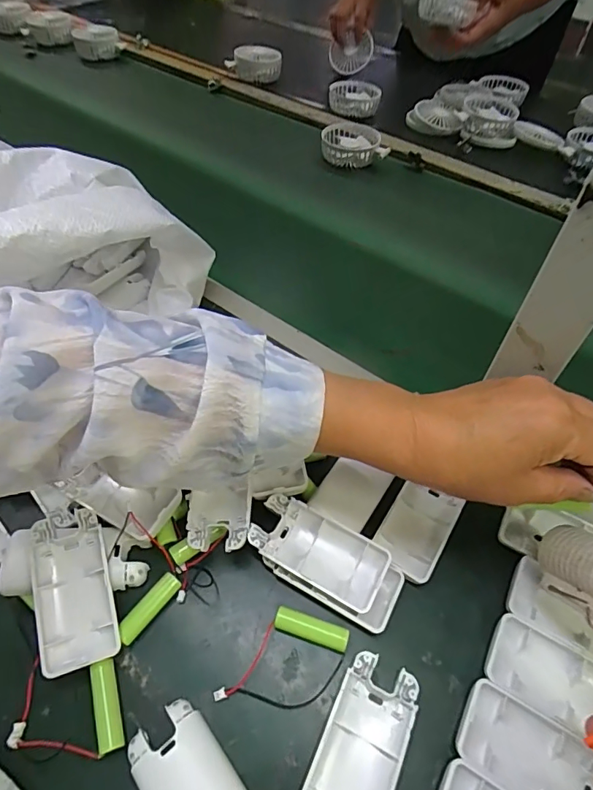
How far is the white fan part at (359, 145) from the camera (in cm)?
73.2
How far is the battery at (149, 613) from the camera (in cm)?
31.5
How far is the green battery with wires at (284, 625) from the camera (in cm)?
29.4
